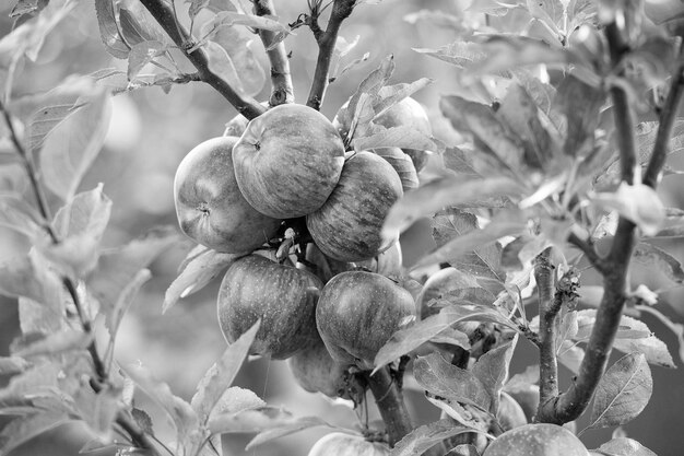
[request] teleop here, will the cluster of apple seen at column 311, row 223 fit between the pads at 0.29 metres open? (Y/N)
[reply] Y
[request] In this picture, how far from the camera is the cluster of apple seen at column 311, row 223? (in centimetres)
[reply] 92.6
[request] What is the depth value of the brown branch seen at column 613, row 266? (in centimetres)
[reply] 66.8
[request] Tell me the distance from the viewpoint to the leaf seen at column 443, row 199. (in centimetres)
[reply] 64.0
